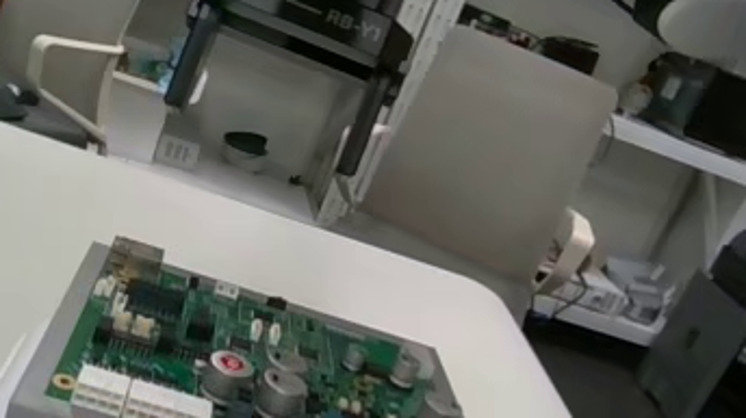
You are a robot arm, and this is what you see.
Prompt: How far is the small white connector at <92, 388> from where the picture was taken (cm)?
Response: 31

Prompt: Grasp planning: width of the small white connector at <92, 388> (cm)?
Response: 2

